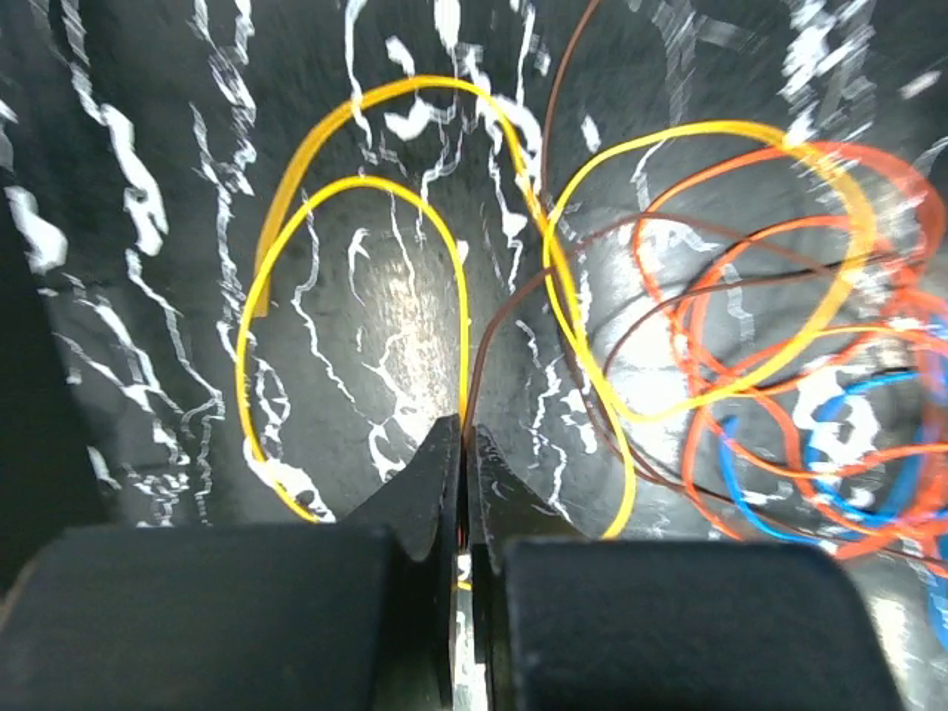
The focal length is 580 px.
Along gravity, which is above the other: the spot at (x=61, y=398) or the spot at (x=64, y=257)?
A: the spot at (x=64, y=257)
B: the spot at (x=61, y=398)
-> B
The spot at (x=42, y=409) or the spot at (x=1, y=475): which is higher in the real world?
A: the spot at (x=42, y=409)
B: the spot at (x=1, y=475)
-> B
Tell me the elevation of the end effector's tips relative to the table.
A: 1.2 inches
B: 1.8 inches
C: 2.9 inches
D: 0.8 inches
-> C
